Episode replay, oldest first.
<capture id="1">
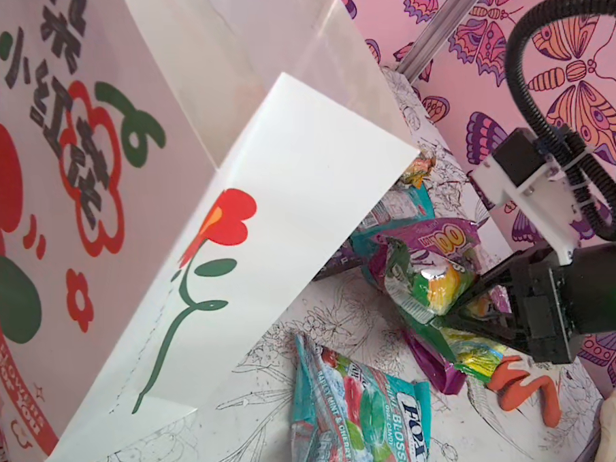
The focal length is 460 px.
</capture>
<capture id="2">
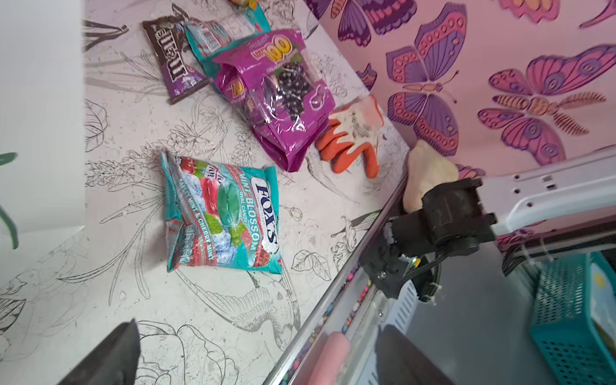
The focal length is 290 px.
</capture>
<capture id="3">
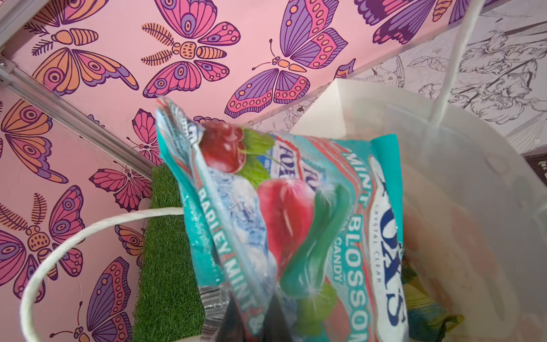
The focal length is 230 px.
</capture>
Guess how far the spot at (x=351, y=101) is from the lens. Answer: about 16.5 centimeters
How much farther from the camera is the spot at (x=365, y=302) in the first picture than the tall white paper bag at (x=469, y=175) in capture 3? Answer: 35.8 centimeters
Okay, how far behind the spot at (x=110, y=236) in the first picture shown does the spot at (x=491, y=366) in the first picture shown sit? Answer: about 19.0 centimeters
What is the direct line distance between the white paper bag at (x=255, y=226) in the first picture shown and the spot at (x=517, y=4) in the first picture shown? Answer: about 85.4 centimeters
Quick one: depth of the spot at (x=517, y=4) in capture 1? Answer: about 83.0 centimeters
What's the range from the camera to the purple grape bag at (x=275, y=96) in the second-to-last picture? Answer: about 38.9 centimeters
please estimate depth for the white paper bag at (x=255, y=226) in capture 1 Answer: about 19.1 centimeters
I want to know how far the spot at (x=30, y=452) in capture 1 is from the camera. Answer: about 24.5 centimeters
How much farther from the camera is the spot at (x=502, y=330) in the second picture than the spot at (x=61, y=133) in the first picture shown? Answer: 46.9 centimeters
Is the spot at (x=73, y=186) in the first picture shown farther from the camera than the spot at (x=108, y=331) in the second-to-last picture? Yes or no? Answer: no
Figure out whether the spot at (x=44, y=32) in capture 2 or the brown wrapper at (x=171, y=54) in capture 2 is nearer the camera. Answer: the spot at (x=44, y=32) in capture 2
